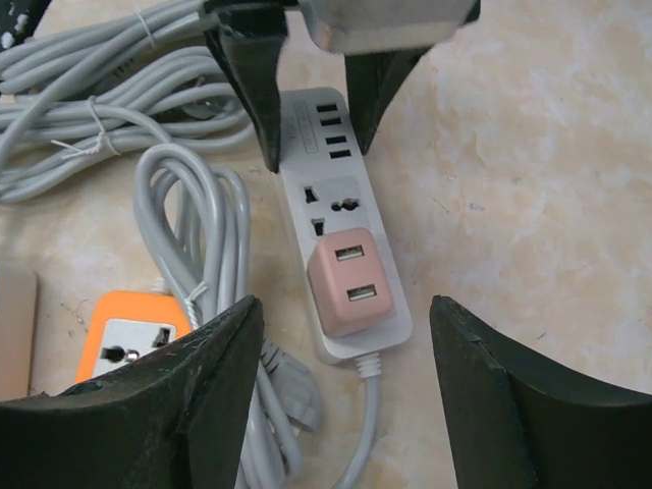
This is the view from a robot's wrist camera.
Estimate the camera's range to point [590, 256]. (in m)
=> 0.281 m
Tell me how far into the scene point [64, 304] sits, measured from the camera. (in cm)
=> 25.8 cm
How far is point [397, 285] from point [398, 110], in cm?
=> 14.1 cm
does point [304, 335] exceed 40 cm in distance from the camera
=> nope
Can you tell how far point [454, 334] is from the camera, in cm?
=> 11.3 cm
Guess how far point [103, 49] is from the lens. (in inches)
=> 10.6 in
